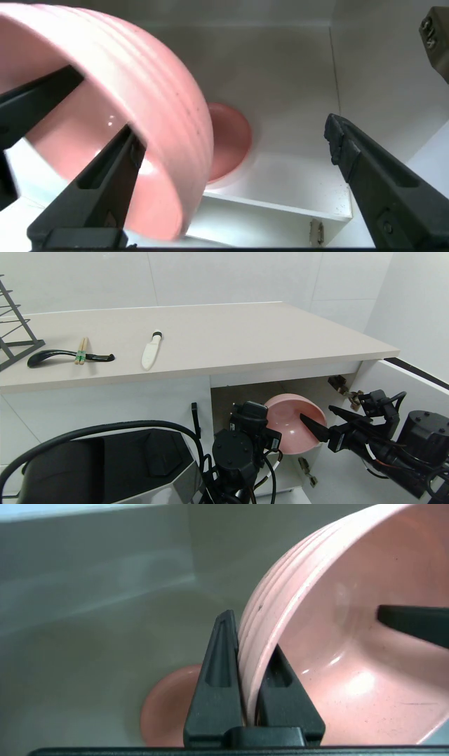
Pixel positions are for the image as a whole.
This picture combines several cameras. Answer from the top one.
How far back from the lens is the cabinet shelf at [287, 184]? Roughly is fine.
Approximately 0.31 metres.
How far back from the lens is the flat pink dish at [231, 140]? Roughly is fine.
Approximately 0.36 metres.
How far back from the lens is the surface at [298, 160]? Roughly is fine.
Approximately 0.33 metres.
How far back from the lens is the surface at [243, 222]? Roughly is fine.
Approximately 0.55 metres.
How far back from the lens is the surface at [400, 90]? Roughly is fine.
Approximately 0.23 metres.
